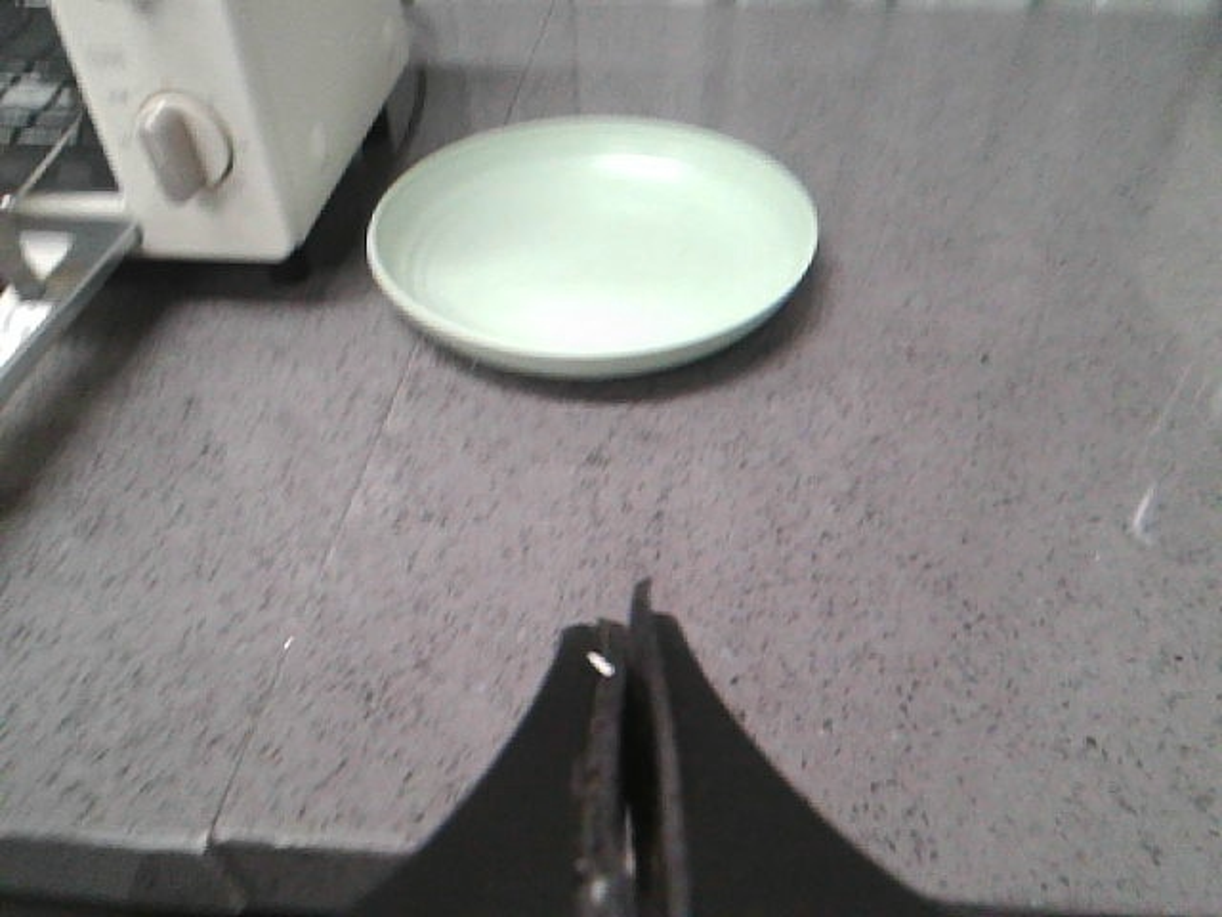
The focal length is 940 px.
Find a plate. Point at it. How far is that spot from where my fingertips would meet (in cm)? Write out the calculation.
Where the fingertips would meet: pixel (629, 694), depth ≈ 11.7 cm
Plate: pixel (566, 247), depth ≈ 44.8 cm
Forward = object depth - fingertip depth = 44.8 - 11.7 = 33.1 cm
Right of the fingertips ≈ -2.2 cm
Down from the fingertips ≈ -12.2 cm
Distance = √(forward² + right² + down²) = √(33.1² + (-2.2)² + (-12.2)²) = 35.3 cm
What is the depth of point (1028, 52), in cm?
63.0
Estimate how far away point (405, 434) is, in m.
0.357
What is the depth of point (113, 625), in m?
0.294
